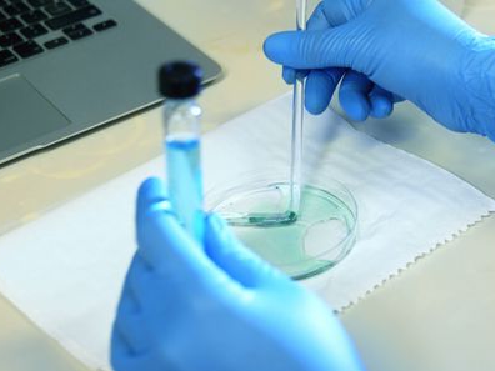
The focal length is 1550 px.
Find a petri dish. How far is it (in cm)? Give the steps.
Position in the image: (296, 232)
Endpoints: (205, 199), (355, 237)
Span in pixels = √((355 - 205)² + (237 - 199)²) = 155 px
Real span ≈ 9.0 cm
Distance from the camera = focal length × real span / span in pixels = 1550 × 9.0 / 155 = 90.0 cm
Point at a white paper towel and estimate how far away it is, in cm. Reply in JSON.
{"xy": [248, 144], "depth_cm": 96.1}
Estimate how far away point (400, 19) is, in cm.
94.0
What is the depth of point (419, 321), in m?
0.84
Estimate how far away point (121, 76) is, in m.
1.00
